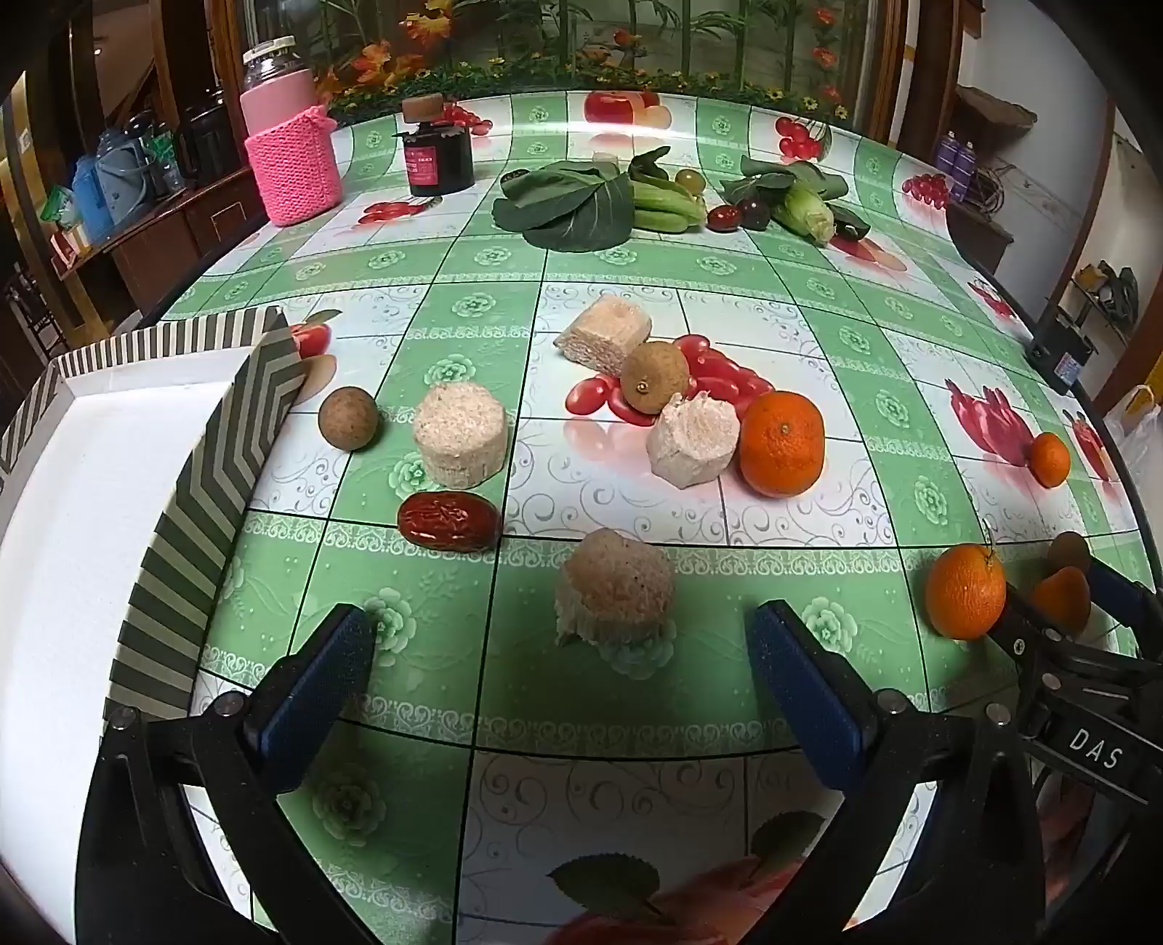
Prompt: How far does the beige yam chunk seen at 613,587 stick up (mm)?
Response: 17

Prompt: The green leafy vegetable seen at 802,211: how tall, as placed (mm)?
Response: 34

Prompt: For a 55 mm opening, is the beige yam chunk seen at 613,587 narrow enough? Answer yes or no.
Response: yes

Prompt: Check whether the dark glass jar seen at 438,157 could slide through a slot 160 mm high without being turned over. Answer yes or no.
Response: yes

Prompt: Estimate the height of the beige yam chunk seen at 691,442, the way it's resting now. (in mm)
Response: 19

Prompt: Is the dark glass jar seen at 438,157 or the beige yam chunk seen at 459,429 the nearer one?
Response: beige yam chunk

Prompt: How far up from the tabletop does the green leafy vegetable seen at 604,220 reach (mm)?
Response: 33

